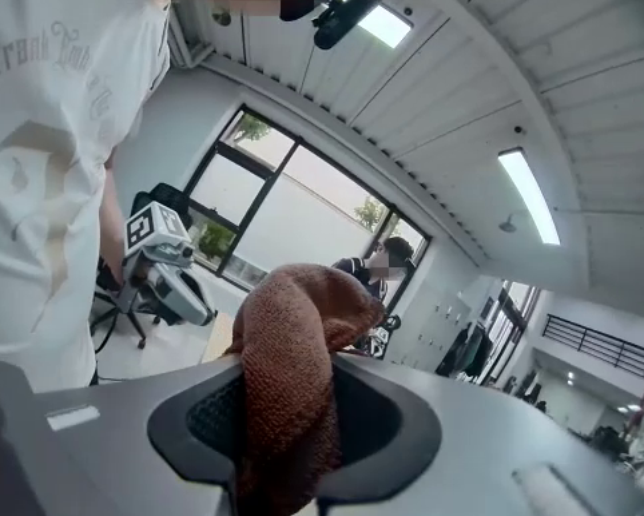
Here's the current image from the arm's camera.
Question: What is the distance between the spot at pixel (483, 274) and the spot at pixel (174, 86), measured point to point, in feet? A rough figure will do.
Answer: The real-world distance between the spot at pixel (483, 274) and the spot at pixel (174, 86) is approximately 19ft.

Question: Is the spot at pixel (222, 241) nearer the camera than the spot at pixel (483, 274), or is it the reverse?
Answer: Of the spot at pixel (222, 241) and the spot at pixel (483, 274), the shallower in depth is the spot at pixel (222, 241).

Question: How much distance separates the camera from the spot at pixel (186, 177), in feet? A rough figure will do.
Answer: The camera's distance to the spot at pixel (186, 177) comes out to 7ft.

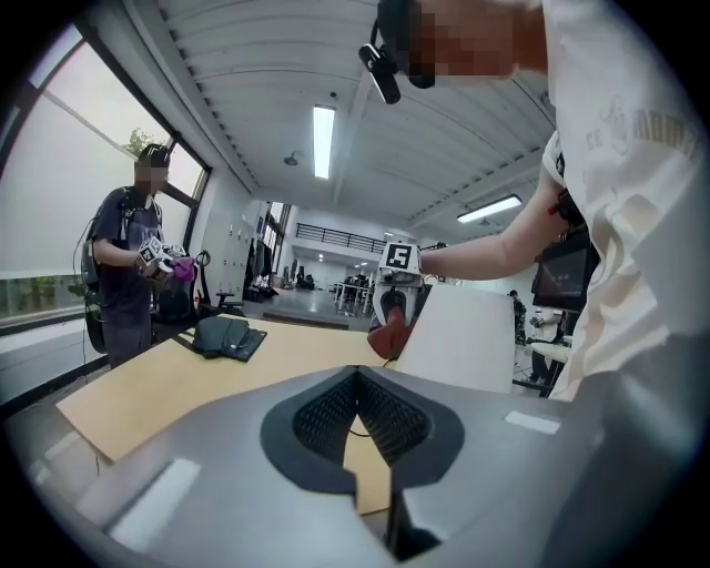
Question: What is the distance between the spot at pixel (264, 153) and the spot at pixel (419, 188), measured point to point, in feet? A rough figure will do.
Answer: The real-world distance between the spot at pixel (264, 153) and the spot at pixel (419, 188) is approximately 9ft.

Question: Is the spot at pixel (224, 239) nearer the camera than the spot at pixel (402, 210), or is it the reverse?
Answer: Of the spot at pixel (224, 239) and the spot at pixel (402, 210), the shallower in depth is the spot at pixel (224, 239).

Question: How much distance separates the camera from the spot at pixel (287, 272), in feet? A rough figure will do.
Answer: The camera's distance to the spot at pixel (287, 272) comes out to 16ft.

